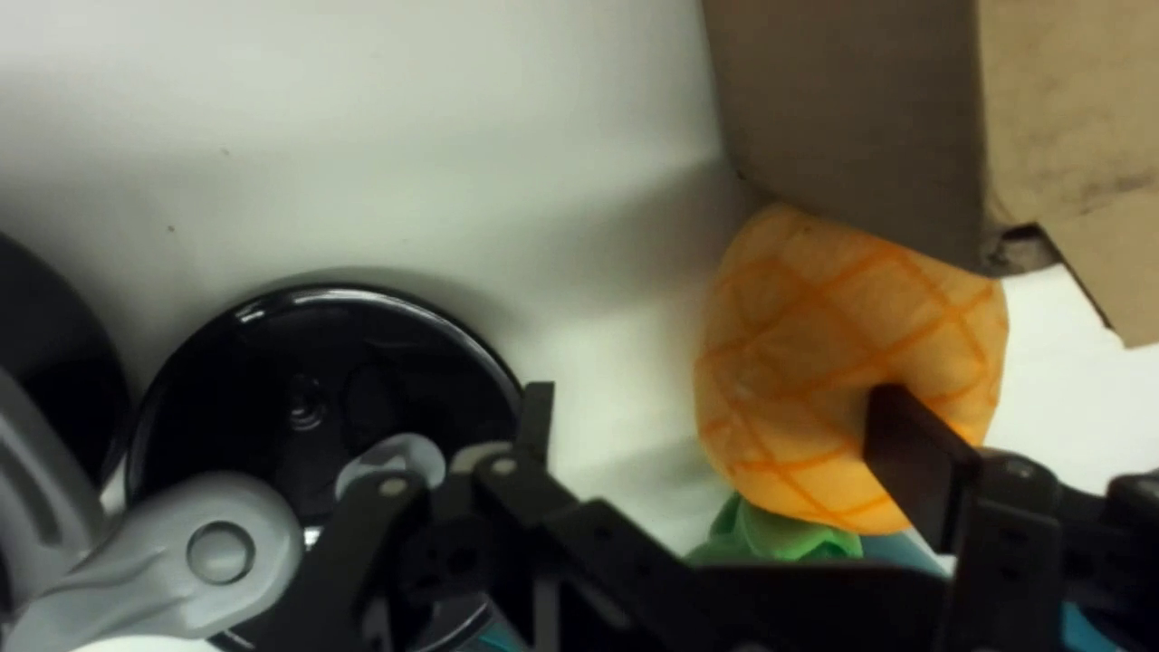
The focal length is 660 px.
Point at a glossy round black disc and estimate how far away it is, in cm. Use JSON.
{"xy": [263, 390], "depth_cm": 18.4}
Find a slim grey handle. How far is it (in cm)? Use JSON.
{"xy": [153, 570], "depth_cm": 18.1}
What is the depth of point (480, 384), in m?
0.19
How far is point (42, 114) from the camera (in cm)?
15.9
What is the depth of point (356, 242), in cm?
18.5
